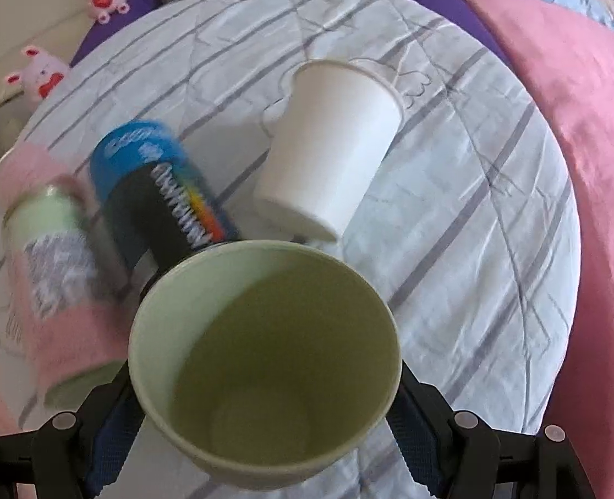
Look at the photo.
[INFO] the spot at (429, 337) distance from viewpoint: 175 millimetres
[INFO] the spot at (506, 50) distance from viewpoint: 490 millimetres
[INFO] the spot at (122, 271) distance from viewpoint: 199 millimetres
